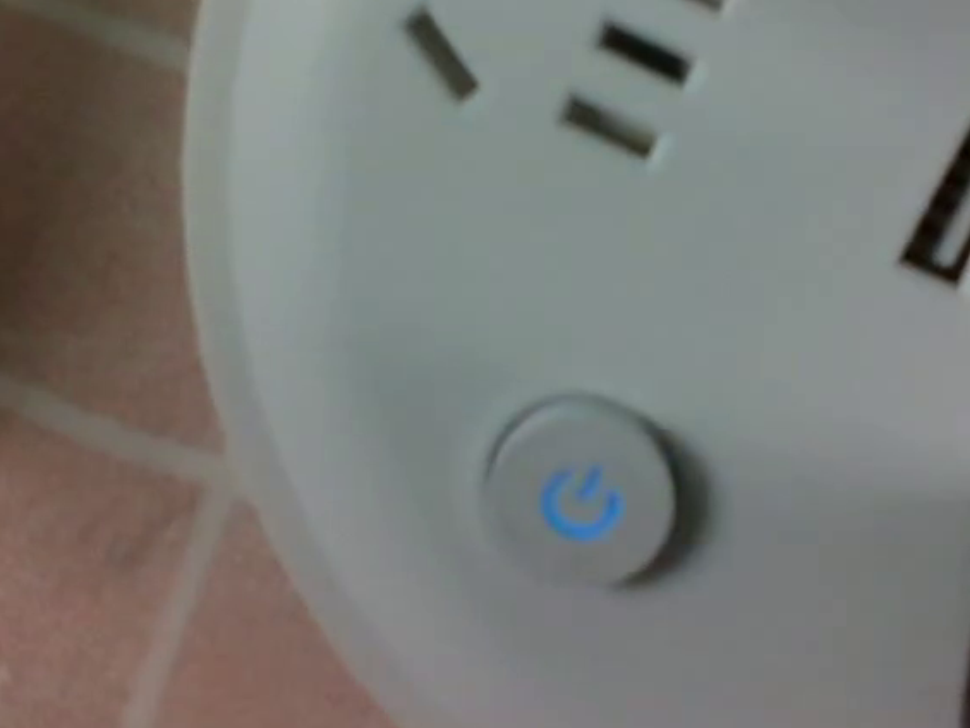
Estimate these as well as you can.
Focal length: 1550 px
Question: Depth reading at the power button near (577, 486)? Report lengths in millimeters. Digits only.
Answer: 123

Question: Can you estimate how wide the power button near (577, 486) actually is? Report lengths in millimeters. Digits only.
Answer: 15

